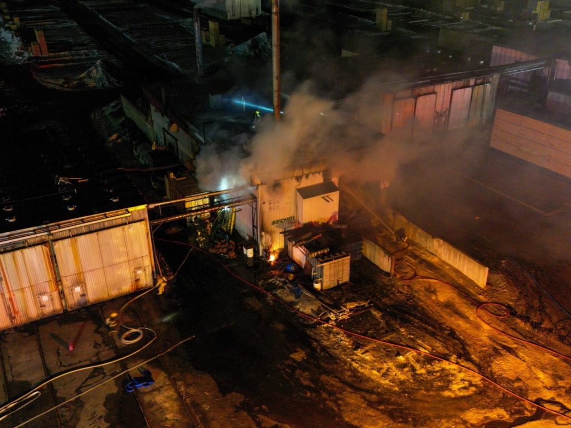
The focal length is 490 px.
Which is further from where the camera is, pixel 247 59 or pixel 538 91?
pixel 247 59

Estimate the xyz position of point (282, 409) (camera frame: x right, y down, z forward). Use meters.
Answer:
(-0.06, 4.90, 12.33)

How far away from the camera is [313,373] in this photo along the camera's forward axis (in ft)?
43.7

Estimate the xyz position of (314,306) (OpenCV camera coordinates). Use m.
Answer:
(0.91, 2.95, 15.63)

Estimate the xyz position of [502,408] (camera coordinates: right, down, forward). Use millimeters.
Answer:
(5402, 4834, 12242)

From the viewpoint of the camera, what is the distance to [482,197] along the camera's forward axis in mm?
21531

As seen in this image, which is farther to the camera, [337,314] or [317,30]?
[317,30]

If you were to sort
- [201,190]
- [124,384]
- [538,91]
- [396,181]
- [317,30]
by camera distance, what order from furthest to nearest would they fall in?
1. [317,30]
2. [538,91]
3. [396,181]
4. [201,190]
5. [124,384]

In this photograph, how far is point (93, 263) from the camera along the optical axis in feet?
50.0

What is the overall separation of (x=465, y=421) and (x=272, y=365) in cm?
505

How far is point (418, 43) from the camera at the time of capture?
40.9 m

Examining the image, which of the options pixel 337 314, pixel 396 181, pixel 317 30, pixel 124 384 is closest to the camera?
pixel 124 384

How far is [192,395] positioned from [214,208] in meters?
6.23

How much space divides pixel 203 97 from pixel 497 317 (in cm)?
1930

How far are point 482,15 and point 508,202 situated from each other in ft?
119

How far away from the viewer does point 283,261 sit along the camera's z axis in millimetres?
17797

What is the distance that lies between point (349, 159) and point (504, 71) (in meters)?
13.4

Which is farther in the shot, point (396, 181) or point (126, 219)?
point (396, 181)

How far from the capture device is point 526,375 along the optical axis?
13102mm

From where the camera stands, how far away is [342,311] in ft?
50.5

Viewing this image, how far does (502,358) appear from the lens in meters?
13.7

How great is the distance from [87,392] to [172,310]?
3580 mm

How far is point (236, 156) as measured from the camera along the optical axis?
1783 centimetres
